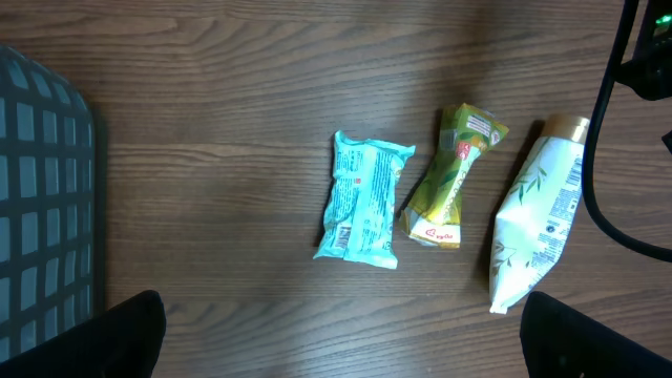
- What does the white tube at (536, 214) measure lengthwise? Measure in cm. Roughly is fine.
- 20 cm.
